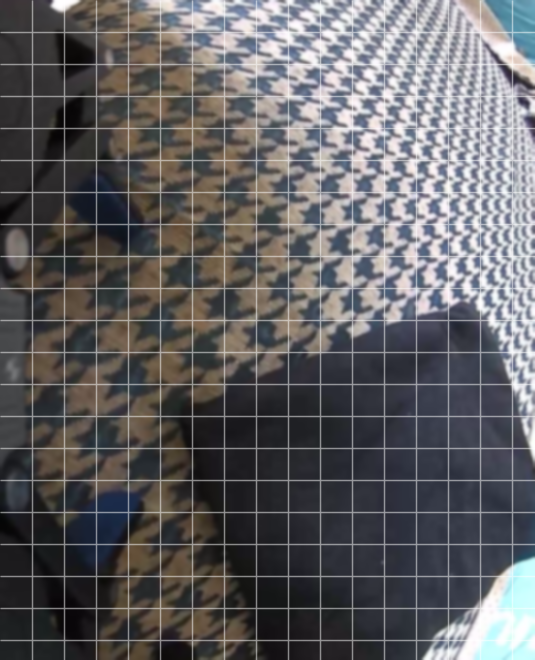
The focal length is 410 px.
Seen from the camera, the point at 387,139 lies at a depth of 25.7 centimeters.
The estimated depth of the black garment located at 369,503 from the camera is 18.8 centimeters.
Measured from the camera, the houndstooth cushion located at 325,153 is 21.7 centimeters away.
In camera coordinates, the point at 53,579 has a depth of 6.2 centimeters.
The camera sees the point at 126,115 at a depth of 15.1 centimeters.
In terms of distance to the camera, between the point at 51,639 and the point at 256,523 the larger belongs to the point at 256,523.
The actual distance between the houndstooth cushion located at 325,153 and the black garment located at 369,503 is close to 19.1 centimeters.
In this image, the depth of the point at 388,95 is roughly 26.8 centimeters.
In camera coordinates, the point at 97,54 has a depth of 7.4 centimeters.
